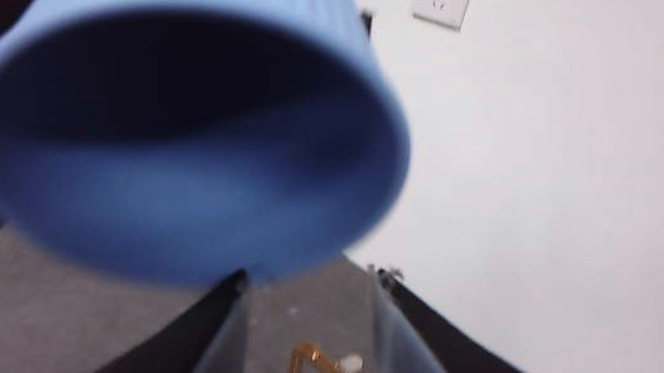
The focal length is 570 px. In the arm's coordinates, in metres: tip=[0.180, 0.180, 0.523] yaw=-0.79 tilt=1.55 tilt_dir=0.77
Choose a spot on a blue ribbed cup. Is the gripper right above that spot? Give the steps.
Blue ribbed cup: pixel (229, 151)
Spot straight below the gripper: (319, 284)
Offset right in the image ~ -0.030 m
Offset up in the image ~ 0.035 m
Image right, in the arm's axes = (cos(yaw), sin(yaw)) = (cos(-0.79), sin(-0.79)) = (0.704, -0.710)
Image up, in the arm's axes = (-sin(yaw), cos(yaw)) = (0.710, 0.704)
Move = offset right * image right + offset up * image up = -0.030 * (0.704, -0.710) + 0.035 * (0.710, 0.704) = (0.004, 0.046) m
Goal = tip + move = (0.180, 0.180) + (0.004, 0.046) = (0.184, 0.226) m
Length of the move = sqrt(0.004**2 + 0.046**2) = 0.046 m
Lined up (within 0.02 m)? 0.046 >= 0.02, so no
